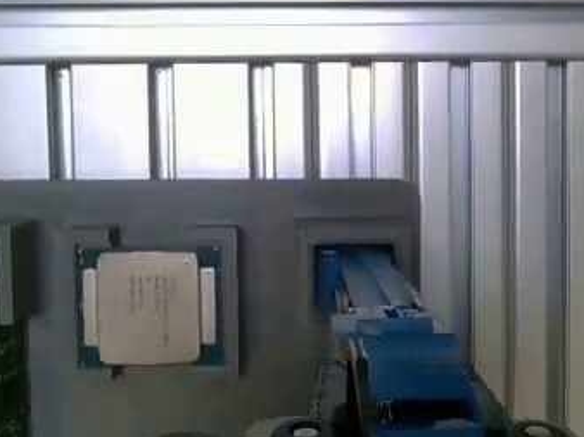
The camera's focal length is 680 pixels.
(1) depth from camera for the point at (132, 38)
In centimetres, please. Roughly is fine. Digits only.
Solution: 27
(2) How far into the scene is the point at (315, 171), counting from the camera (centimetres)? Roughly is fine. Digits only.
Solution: 28
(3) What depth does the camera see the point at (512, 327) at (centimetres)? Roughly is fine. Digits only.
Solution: 28
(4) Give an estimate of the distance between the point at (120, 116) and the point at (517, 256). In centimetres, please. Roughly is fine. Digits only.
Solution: 17
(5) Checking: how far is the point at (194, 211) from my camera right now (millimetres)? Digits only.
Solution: 269
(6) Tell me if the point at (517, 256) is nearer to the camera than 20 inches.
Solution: yes
